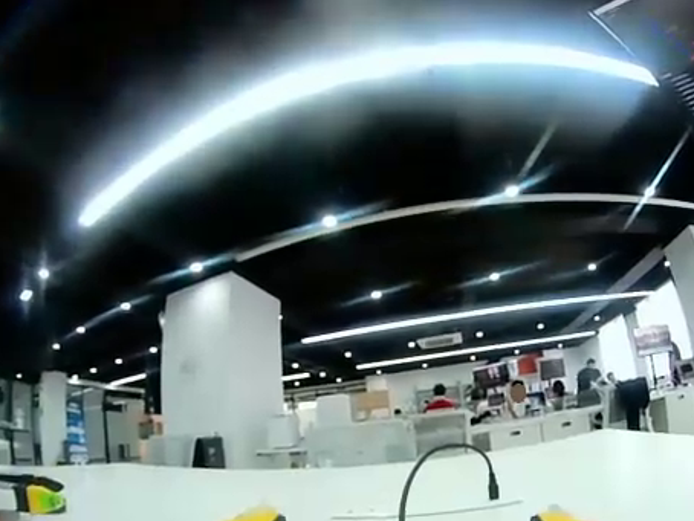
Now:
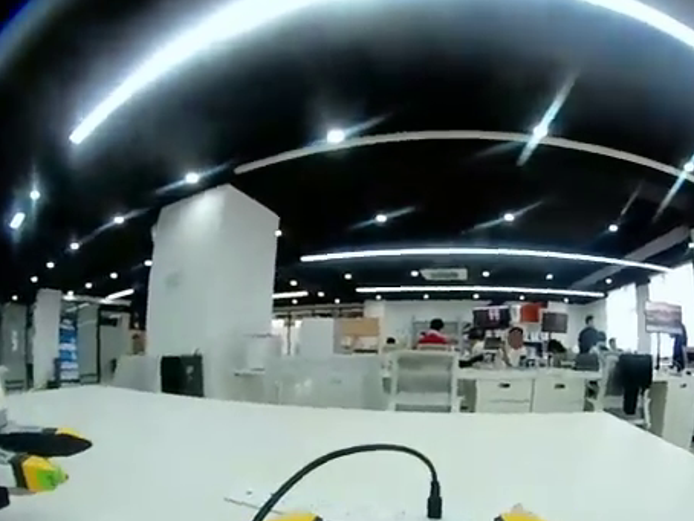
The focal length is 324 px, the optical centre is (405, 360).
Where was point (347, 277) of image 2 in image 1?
[347, 355]
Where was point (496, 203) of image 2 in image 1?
[480, 265]
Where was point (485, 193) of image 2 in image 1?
[469, 257]
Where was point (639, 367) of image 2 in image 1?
[637, 390]
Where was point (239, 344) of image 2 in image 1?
[258, 425]
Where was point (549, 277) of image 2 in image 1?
[540, 326]
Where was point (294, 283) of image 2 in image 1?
[295, 365]
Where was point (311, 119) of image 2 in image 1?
[306, 206]
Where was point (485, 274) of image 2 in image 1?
[479, 334]
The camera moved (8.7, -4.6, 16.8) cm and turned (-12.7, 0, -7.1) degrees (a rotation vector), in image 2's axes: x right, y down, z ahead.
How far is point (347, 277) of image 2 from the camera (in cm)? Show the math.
Match in image 1: (347, 355)
Lens distortion: small
With the camera's turn undone = (347, 355) rotated by (12.7, 0, 7.1) degrees = (351, 274)
Disparity in x = 351 - 347 = 4 px, too small to triangulate
Depth by eye ~ 501.1 cm
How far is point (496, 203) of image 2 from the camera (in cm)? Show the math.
Match in image 1: (480, 265)
Lens distortion: too large to triangulate
Depth by eye ~ 381.4 cm
